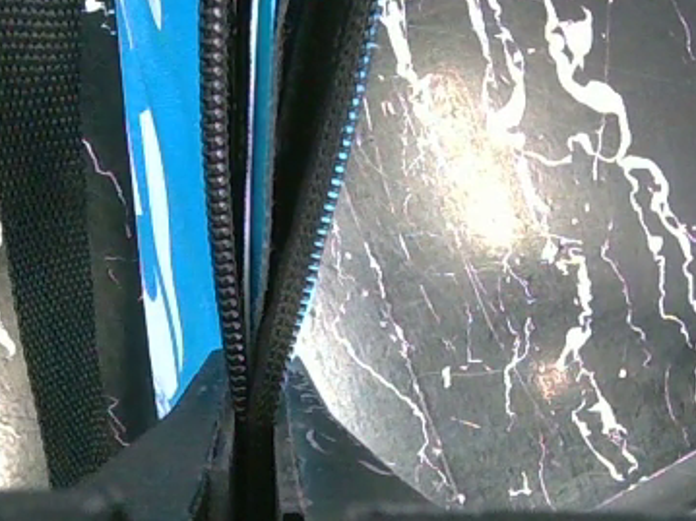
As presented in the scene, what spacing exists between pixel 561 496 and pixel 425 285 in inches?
4.68

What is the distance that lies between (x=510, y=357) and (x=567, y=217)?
0.07m

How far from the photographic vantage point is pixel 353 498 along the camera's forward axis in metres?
0.08

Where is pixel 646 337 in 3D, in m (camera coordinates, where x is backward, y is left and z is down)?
(-0.356, -0.134, 0.035)

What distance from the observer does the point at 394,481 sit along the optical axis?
8.5 cm

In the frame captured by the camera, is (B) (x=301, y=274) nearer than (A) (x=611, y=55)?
Yes

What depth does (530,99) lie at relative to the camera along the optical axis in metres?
0.33

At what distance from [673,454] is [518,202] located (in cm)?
14.5

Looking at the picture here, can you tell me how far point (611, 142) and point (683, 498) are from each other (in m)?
0.17

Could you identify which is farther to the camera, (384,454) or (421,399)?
(421,399)

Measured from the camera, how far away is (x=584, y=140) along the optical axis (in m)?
0.34

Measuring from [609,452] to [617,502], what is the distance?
0.082 feet

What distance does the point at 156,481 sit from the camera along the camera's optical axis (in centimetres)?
8.1

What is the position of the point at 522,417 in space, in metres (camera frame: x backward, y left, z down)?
(-0.338, -0.075, 0.069)

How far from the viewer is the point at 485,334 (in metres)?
0.33

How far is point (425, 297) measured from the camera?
1.044ft

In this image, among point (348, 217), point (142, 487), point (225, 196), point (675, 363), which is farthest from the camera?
point (675, 363)

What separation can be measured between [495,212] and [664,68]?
0.10 metres

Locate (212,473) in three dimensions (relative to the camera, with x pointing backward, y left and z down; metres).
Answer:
(-0.084, 0.015, 0.024)

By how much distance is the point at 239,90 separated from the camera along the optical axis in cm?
9.9

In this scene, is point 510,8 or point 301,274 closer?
point 301,274

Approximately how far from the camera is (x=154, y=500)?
75 mm

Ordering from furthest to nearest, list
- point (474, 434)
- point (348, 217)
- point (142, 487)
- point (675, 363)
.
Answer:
point (675, 363) > point (474, 434) > point (348, 217) > point (142, 487)
